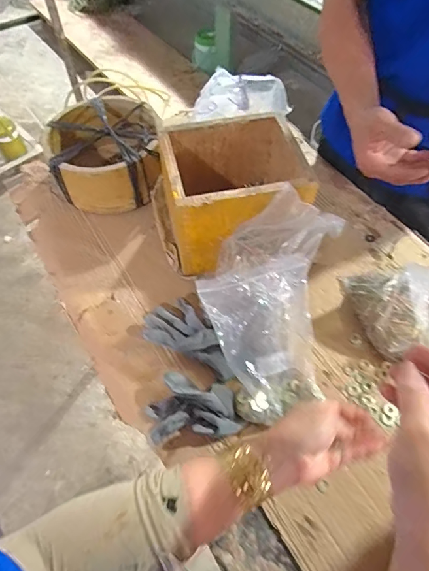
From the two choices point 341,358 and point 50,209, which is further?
point 50,209

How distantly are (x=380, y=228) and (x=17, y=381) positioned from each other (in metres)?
1.345

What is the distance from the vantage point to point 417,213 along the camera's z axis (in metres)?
0.808

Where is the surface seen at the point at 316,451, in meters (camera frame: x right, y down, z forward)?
(0.095, 0.156, 0.368)

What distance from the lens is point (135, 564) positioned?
0.978ft

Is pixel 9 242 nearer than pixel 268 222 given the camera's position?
No

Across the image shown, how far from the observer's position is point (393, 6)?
603 millimetres

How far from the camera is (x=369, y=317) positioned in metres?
0.623

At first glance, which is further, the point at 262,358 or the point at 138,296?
the point at 138,296

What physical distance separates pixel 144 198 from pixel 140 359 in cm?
32.5

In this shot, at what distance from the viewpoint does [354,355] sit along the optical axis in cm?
61.0

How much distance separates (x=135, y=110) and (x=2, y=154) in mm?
1723

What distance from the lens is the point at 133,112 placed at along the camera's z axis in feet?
2.607

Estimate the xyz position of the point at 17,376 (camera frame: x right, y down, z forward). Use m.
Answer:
(-0.737, 0.341, 1.467)

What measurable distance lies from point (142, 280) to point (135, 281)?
0.041 ft

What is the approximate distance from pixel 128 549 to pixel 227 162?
60.4 cm

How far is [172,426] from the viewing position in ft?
1.735

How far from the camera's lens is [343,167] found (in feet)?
2.798

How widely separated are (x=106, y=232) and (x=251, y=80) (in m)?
0.412

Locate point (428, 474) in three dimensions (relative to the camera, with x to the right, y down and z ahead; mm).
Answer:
(129, 114, 237)

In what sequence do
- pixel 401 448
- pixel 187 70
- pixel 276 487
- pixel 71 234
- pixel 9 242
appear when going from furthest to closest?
1. pixel 187 70
2. pixel 9 242
3. pixel 71 234
4. pixel 276 487
5. pixel 401 448

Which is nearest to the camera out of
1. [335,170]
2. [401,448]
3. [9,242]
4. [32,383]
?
[401,448]

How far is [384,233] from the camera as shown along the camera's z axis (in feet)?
2.470
